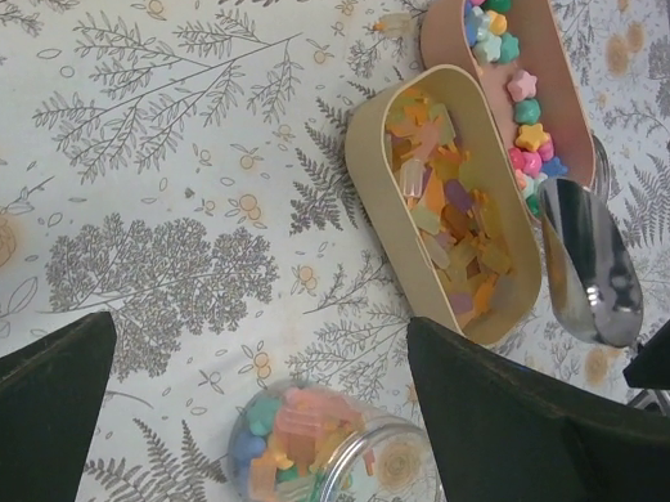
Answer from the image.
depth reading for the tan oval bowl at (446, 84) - 13.2 inches.
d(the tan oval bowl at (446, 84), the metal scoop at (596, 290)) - 6.3 inches.
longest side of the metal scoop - 3.8 inches.
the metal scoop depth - 11.8 inches.
